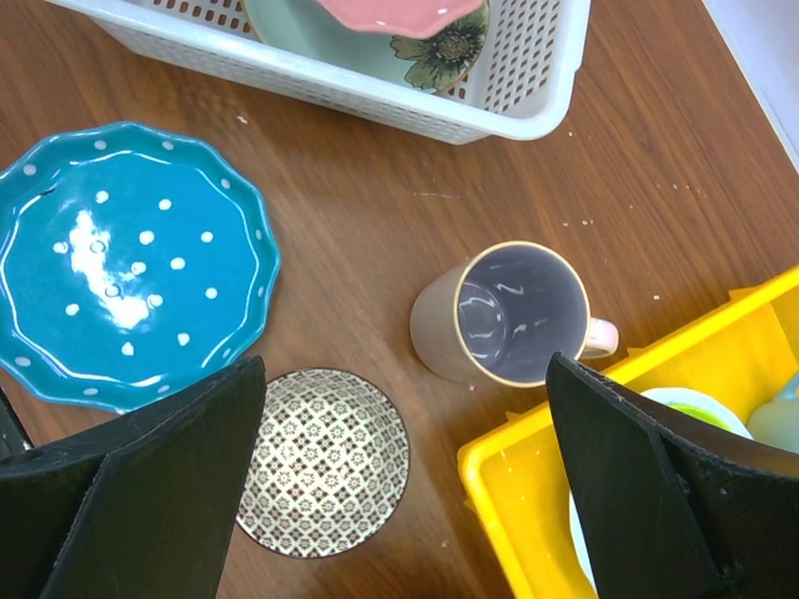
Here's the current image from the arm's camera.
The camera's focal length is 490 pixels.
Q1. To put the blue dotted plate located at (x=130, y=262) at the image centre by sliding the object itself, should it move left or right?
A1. right

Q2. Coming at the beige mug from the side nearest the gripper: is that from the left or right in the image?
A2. left

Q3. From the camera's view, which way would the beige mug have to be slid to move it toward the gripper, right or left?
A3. left

